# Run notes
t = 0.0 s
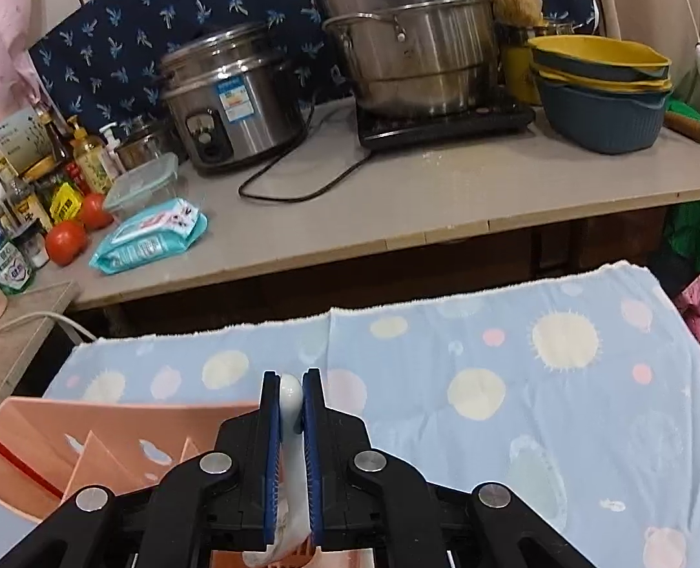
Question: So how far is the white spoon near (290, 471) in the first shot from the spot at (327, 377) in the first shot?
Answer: 21.9 cm

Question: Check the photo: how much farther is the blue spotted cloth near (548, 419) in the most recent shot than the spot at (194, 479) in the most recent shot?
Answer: 18.7 cm

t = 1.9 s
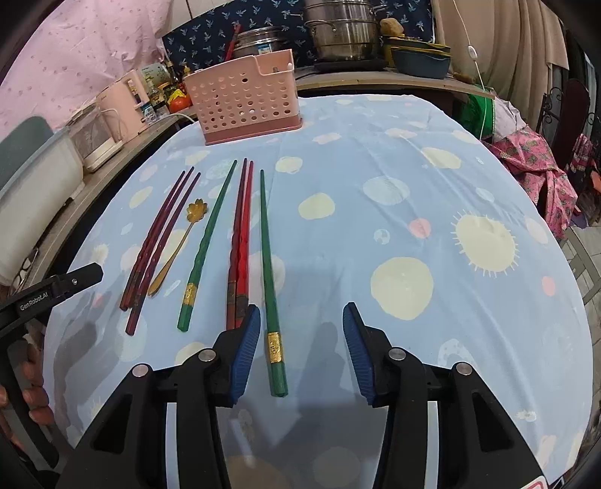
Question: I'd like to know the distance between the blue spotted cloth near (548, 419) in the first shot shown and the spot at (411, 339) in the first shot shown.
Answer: 13.8 cm

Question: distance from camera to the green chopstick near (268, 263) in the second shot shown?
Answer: 17.8 cm

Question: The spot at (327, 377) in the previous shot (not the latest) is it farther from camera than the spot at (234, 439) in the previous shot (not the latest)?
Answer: yes

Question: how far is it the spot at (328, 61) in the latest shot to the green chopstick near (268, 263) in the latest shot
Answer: 89.1 cm

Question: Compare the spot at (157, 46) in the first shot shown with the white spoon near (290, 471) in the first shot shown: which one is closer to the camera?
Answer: the white spoon near (290, 471) in the first shot shown

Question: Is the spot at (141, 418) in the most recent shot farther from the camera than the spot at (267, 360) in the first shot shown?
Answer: no

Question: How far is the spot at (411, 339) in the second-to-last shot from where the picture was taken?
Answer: 34.2 cm

